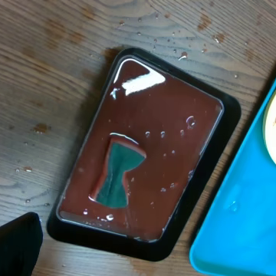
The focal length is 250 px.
- In the direction the gripper is pointing, how far off is the teal sponge near (117, 176) in millimeters? A rough figure will do. Just the number.
= 232
- Estimate the left/right move needed to align the gripper with the teal sponge near (117, 176). [millimeters] A rough figure will do.
= left 66
- Say whether the black tray near (223, 138) is less than 100 millimetres from the pincer tips.
= no
